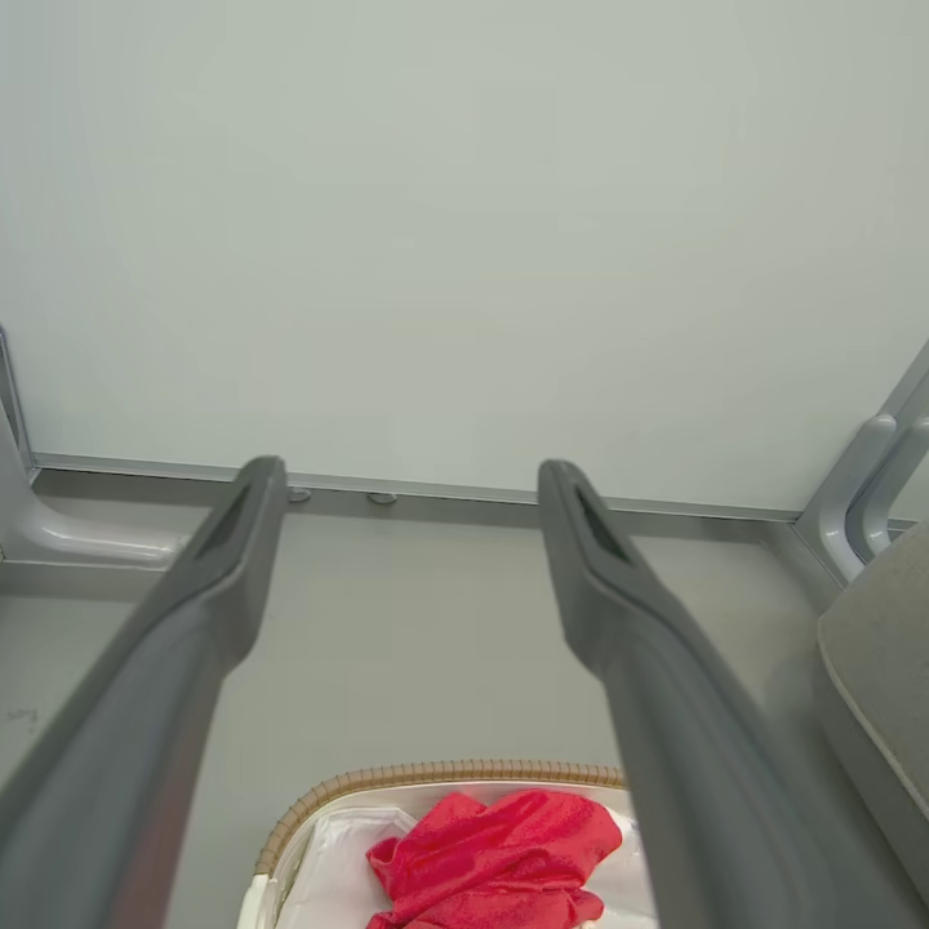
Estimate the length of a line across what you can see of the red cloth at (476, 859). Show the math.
Real span ≈ 14.3 cm
Edges: (368, 859), (601, 859)
Span in the image = 601 − 368 = 233 px
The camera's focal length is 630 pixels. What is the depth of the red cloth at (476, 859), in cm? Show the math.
Depth = focal length × real span ÷ span in the image = 630 × 14.3 ÷ 233 = 38.7 cm
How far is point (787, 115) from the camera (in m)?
0.525
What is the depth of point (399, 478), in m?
0.728
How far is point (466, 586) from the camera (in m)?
0.727
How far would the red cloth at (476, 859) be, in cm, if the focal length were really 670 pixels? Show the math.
Depth = focal length × real span ÷ span in the image = 670 × 14.3 ÷ 233 = 41.1 cm
